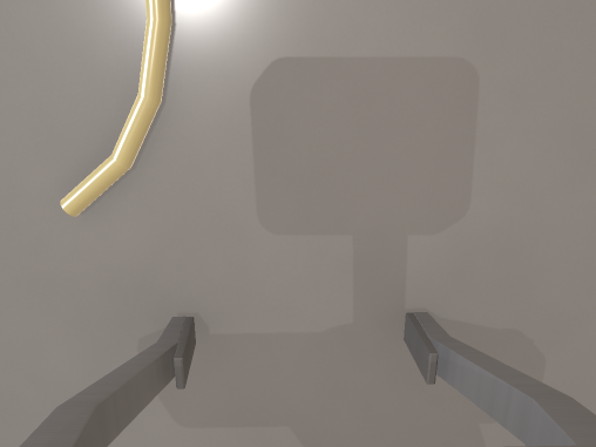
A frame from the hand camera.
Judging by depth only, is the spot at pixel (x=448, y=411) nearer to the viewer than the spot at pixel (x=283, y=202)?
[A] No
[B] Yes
A
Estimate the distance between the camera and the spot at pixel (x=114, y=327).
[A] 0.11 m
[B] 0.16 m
B
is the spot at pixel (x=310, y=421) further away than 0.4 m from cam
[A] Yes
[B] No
B
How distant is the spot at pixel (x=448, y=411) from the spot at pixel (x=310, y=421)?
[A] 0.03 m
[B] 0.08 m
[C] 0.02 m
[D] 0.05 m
D
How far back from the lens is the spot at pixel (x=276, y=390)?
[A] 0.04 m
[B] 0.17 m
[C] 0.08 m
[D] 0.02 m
B
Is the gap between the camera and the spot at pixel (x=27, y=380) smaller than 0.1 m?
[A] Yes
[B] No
B
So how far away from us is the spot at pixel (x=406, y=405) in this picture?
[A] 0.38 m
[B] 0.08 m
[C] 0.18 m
C
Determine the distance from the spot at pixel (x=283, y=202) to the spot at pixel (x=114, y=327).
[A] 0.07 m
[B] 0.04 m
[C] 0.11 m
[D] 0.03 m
A
